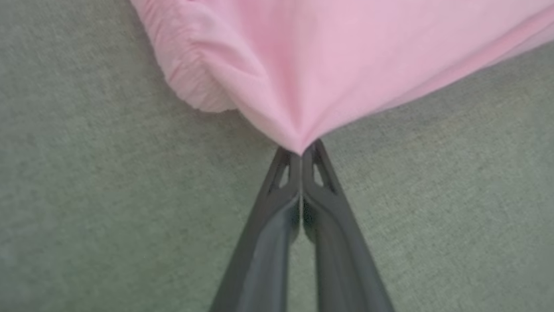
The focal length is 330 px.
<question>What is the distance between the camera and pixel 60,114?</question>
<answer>approx. 12.4 cm</answer>
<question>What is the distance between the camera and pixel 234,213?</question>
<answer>approx. 13.4 cm</answer>
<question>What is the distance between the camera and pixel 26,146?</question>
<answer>approx. 12.0 cm</answer>
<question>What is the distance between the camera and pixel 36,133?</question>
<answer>approx. 12.1 cm</answer>
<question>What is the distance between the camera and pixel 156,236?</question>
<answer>approx. 12.6 cm</answer>
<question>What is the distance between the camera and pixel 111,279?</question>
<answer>approx. 12.0 cm</answer>
